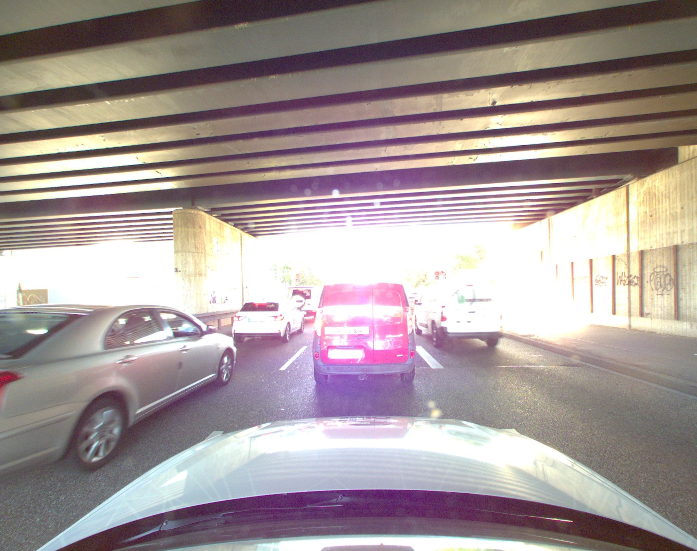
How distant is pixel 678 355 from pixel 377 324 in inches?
246

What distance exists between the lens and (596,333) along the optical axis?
9.22m

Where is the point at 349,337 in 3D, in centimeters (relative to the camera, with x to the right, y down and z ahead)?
(2, 101, 515)

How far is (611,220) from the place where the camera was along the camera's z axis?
10.7 meters

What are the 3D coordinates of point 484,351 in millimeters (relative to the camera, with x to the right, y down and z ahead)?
(3520, 1948, 8053)

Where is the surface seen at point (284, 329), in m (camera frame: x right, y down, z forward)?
(-2.00, 1.70, 10.06)

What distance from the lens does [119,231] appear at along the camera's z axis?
1900 cm

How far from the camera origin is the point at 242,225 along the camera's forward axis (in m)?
17.4

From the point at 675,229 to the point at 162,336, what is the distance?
12.2 metres

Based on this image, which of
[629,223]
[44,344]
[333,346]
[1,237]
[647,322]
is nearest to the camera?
[44,344]

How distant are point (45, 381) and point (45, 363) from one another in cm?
16

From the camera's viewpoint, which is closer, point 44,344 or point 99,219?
point 44,344

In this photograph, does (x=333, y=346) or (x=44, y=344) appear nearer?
(x=44, y=344)

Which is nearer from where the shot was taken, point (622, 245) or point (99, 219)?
point (622, 245)

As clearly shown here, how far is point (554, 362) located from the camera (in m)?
6.65

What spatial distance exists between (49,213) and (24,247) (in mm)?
11509

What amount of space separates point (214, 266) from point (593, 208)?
15.0 meters

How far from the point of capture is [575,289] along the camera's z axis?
41.0ft

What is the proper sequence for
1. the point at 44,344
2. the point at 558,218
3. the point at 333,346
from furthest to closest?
the point at 558,218, the point at 333,346, the point at 44,344

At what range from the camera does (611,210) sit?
35.2 ft

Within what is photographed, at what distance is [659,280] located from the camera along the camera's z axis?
8.86 metres

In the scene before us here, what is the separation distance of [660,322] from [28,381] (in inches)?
510

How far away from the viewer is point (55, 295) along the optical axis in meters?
28.5
